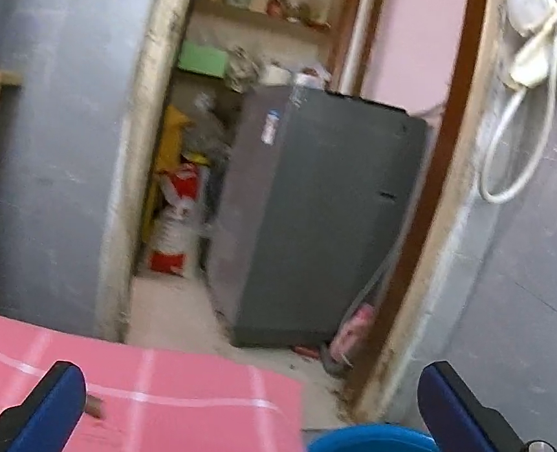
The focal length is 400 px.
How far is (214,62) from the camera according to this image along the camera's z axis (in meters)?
1.653

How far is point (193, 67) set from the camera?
162.3 centimetres

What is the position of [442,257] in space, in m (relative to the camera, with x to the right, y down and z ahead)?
(0.386, 0.070, 0.877)

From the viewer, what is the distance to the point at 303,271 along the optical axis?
1.218 meters

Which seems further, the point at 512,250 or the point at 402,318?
the point at 402,318

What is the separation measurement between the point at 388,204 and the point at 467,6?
66.2cm

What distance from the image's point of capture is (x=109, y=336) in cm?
74.5

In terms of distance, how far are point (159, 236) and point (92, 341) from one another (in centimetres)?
128.1

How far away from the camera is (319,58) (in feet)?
6.475

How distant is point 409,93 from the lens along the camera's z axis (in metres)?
1.388

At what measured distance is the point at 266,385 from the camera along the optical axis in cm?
34.6

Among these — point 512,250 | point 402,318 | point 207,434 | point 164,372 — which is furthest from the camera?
point 402,318

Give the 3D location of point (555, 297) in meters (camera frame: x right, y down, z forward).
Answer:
(0.571, 0.133, 0.659)

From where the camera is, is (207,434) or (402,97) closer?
(207,434)

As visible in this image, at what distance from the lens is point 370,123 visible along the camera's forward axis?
3.724 feet

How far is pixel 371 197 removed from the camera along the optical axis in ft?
3.968

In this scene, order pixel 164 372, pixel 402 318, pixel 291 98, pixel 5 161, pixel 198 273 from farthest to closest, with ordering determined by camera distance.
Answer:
pixel 198 273, pixel 291 98, pixel 402 318, pixel 5 161, pixel 164 372

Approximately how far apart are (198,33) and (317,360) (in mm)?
1561

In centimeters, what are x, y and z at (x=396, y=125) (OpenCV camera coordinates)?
(36.7, -31.3, 116.4)

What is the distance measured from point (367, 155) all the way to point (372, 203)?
0.152 meters

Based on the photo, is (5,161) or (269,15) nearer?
(5,161)

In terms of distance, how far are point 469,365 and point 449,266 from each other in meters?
0.249

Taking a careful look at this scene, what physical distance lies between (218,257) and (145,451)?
47.99 inches
